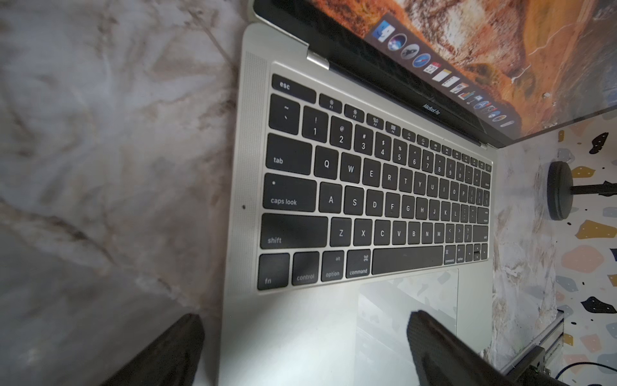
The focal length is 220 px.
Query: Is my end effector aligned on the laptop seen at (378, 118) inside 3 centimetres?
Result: no
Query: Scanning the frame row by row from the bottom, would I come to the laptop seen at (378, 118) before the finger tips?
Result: no
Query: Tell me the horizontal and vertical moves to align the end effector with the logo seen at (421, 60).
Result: right by 7.2 centimetres, up by 9.9 centimetres
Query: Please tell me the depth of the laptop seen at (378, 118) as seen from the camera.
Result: 14.3 centimetres
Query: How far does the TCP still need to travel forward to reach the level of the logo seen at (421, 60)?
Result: 9.4 centimetres
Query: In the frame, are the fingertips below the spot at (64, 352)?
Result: no
